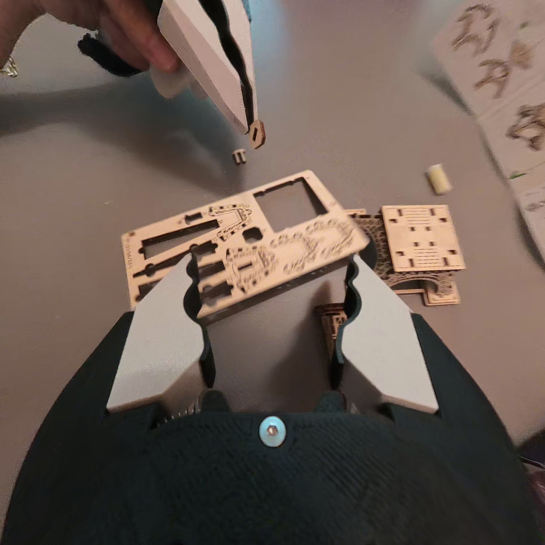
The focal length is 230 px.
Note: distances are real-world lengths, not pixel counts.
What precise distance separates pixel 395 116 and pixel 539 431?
0.277 meters

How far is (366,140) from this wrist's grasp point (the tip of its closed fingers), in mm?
158

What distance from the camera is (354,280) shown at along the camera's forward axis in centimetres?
10.3

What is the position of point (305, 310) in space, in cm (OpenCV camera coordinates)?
(2.5, 2.9, 17.3)

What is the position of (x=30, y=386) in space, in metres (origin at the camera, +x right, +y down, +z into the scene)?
(-0.162, 0.076, 0.153)

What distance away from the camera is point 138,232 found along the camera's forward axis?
0.596 feet

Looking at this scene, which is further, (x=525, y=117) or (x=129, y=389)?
(x=525, y=117)

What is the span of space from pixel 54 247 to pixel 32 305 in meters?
0.046

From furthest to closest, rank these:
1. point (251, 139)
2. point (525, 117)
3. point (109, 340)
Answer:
point (525, 117) > point (251, 139) > point (109, 340)

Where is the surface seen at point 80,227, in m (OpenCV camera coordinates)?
(-0.155, -0.037, 0.185)

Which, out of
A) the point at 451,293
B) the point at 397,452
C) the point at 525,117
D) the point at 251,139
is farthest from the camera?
the point at 525,117

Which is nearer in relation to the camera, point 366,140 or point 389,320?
point 389,320

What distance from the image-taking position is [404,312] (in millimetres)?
87

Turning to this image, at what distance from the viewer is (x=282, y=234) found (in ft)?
0.590

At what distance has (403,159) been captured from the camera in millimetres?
213

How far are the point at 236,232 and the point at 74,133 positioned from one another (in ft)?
0.598

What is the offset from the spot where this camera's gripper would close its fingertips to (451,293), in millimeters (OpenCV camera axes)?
(135, 31, 20)

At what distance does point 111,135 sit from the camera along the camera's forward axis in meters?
0.210

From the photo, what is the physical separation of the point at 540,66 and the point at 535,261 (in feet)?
0.523

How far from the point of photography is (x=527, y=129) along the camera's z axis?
19.6cm

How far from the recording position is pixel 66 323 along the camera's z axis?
0.540 feet

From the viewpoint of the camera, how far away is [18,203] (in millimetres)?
189

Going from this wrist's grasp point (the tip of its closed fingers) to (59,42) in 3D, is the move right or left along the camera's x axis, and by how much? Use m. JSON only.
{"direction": "left", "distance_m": 0.223}

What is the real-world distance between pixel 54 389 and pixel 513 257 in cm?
35.9

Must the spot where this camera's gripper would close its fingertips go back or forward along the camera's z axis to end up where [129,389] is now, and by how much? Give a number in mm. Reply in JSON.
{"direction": "back", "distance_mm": 92}

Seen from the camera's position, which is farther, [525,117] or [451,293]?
[525,117]

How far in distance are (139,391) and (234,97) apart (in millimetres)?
154
